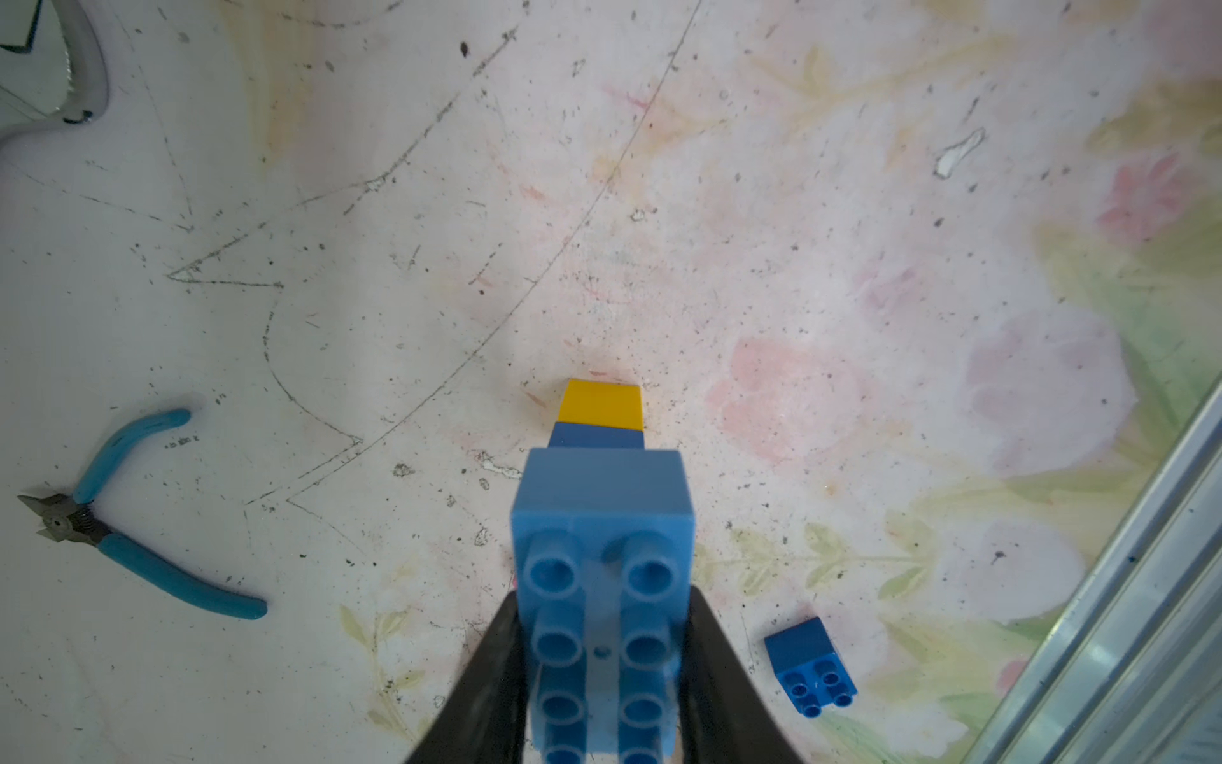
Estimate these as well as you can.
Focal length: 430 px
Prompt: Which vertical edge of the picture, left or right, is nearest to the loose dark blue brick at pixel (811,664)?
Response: right

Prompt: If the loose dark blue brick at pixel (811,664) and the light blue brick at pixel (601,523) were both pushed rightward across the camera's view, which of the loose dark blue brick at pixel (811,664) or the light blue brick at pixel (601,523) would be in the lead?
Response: the loose dark blue brick

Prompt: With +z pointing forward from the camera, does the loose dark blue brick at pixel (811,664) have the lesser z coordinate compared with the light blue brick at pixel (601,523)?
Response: no

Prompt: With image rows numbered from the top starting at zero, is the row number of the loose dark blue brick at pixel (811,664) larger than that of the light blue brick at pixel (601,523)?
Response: yes

